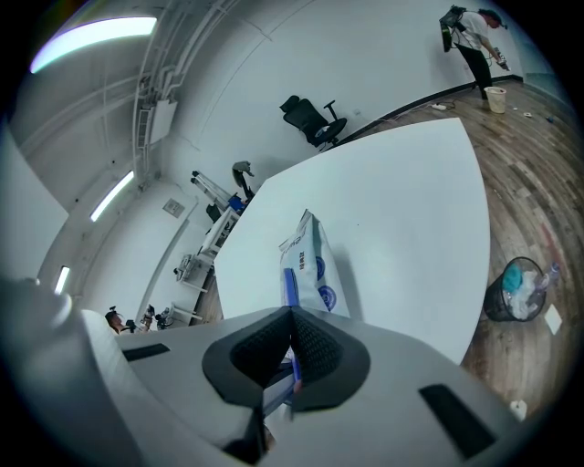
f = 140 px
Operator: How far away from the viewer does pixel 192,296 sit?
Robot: 9.5 feet
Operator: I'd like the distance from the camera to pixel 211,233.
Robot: 5.6 feet
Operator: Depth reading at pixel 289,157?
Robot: 8.1 feet
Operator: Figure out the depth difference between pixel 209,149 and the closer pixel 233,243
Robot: 5.9 feet
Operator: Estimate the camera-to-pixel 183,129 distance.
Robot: 6.6 feet
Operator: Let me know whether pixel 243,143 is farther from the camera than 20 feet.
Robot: no
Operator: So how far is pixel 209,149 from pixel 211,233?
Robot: 6.9 feet
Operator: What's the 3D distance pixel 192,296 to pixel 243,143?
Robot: 12.4 feet
